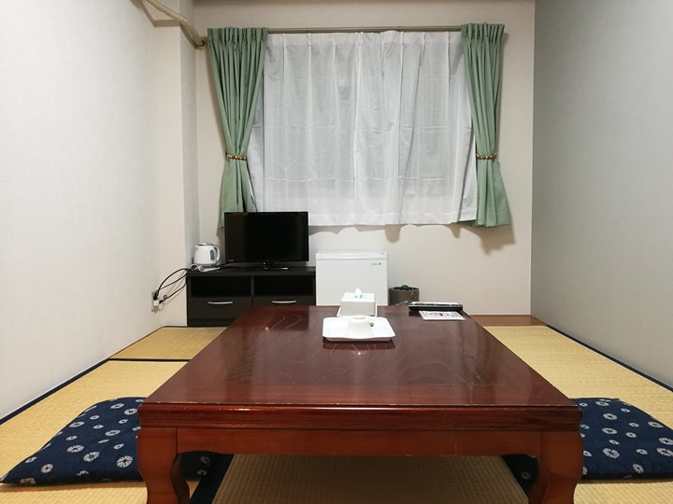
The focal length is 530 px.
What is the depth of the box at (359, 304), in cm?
200.3
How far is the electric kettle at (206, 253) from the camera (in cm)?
375.8
